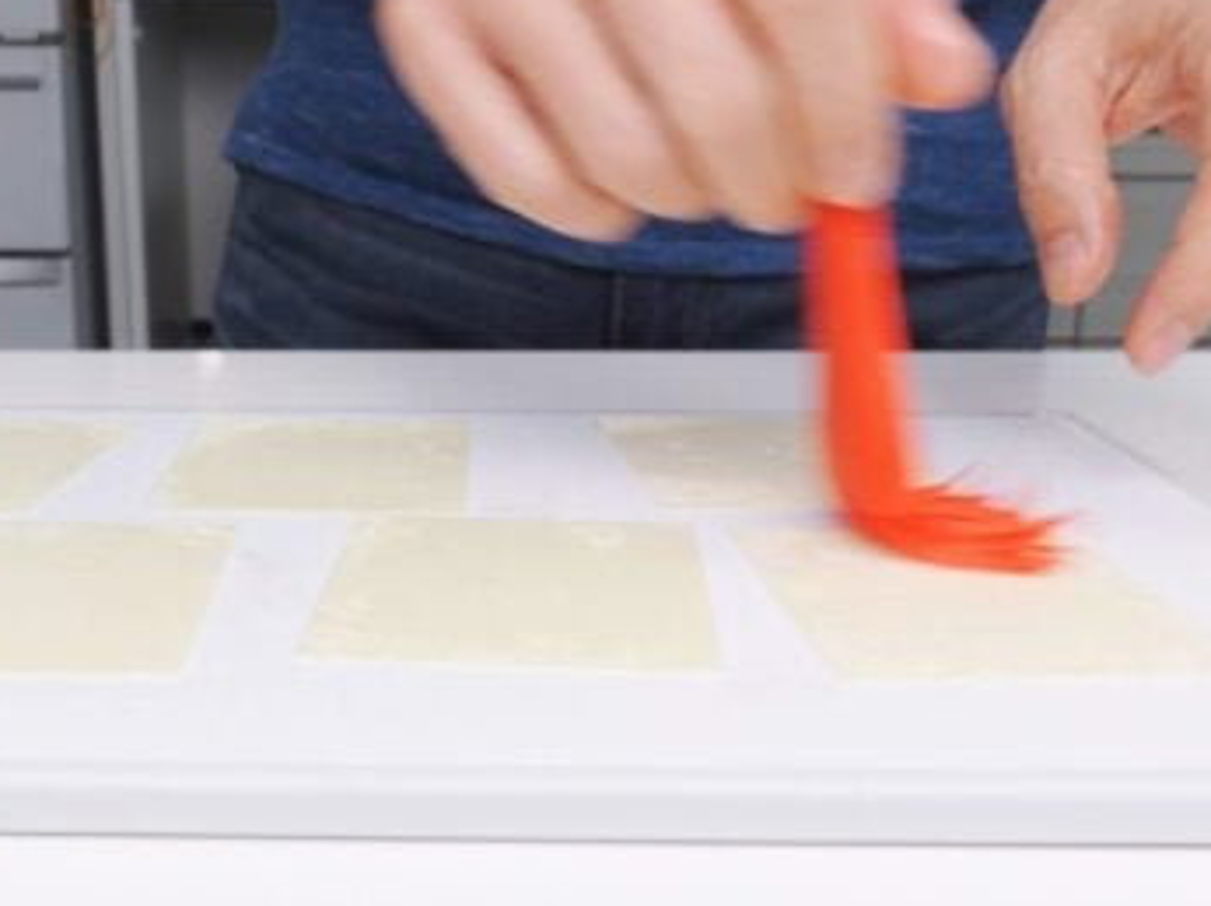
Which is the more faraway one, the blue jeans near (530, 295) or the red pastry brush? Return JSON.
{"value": "blue jeans"}
